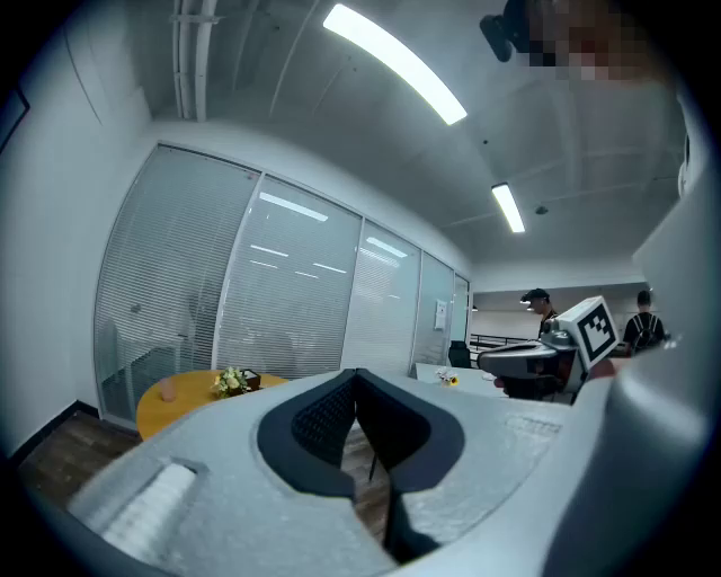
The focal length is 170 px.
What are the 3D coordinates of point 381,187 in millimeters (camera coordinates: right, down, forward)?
(297, -1319, 2060)

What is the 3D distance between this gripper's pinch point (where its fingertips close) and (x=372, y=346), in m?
1.806

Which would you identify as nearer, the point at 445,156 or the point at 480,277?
the point at 445,156

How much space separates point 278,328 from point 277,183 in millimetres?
1293

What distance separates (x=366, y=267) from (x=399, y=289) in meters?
0.559

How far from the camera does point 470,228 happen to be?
3.215 meters

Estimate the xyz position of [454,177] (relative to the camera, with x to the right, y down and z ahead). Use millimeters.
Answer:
(1532, -1755, 2237)

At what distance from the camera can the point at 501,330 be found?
12.757ft

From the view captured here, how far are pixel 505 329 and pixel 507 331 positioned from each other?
9.0 centimetres

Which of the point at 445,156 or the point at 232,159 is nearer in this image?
the point at 232,159

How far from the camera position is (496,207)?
2514mm

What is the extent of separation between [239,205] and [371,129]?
201.2 cm

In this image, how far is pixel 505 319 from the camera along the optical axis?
3884mm

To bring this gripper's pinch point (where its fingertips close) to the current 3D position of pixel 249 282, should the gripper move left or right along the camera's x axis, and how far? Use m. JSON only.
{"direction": "left", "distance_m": 0.855}

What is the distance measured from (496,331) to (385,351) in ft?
13.748

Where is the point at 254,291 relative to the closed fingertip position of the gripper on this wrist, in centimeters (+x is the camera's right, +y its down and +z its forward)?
(-82.5, -1.7, 109.2)

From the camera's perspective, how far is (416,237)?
2.402 meters

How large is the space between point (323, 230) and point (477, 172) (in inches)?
99.88

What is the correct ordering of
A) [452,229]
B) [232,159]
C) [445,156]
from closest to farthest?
[232,159] → [445,156] → [452,229]

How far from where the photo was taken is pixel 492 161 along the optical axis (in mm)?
1759

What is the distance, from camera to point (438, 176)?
231.4 centimetres

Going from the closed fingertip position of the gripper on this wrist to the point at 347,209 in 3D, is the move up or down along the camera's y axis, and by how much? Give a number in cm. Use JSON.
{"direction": "up", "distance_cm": 88.7}

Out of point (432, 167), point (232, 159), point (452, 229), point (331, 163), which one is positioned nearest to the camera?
point (232, 159)

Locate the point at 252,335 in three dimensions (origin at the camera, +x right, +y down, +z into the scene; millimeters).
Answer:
(-825, 379, 1173)

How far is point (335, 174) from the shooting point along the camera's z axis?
1667 millimetres

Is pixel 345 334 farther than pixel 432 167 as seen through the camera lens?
No

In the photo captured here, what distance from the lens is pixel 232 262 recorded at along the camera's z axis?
3.637 ft
